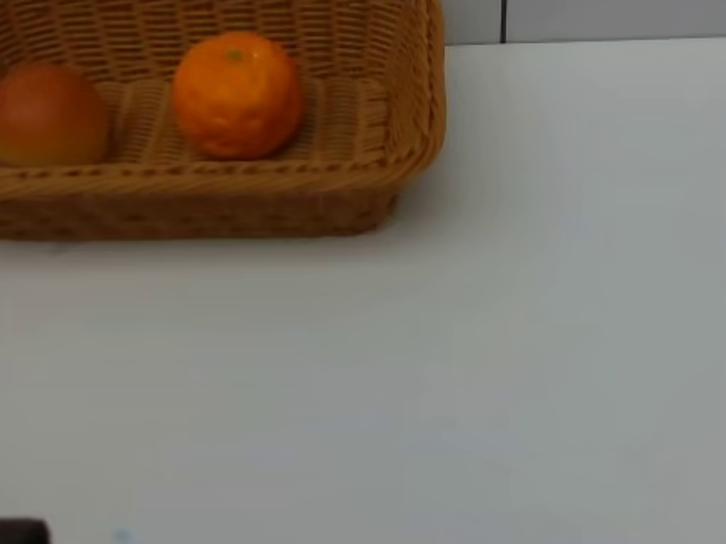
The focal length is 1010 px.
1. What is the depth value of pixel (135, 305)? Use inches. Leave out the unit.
20.7
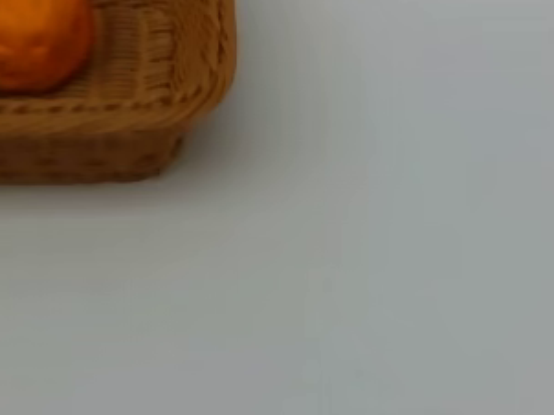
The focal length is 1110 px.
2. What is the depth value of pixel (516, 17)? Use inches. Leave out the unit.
25.5
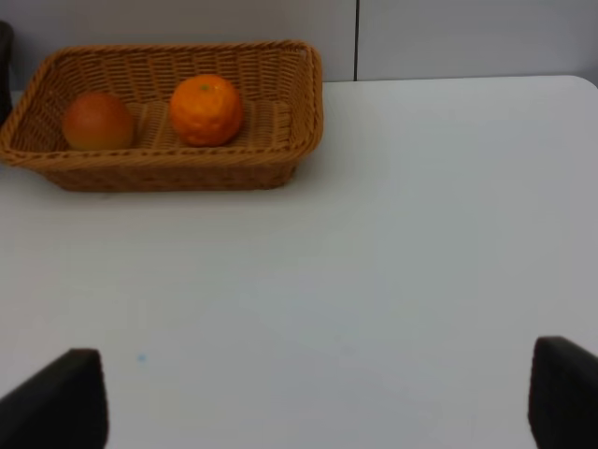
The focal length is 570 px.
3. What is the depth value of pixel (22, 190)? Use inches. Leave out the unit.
22.1
